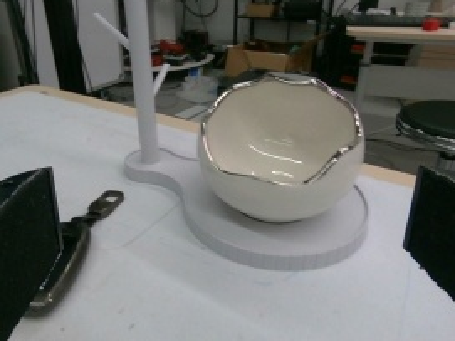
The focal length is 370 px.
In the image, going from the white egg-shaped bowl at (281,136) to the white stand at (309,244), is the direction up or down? down
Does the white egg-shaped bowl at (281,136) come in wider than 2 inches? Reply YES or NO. YES
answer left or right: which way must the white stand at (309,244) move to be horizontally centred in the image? left
